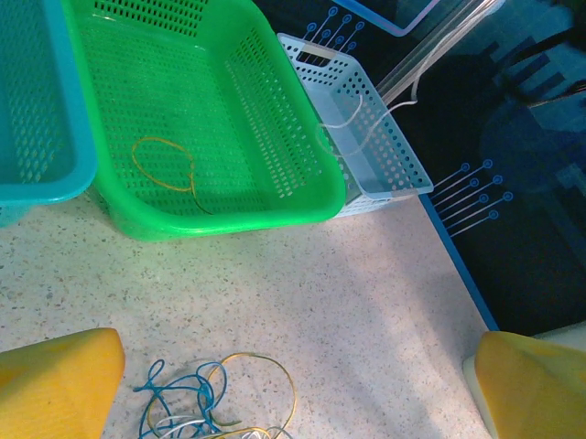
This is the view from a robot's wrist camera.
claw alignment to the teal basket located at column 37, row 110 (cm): left by 20.0, then up by 2.5
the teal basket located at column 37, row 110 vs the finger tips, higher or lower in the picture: higher
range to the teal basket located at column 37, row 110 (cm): 26.9
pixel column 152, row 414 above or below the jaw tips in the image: below
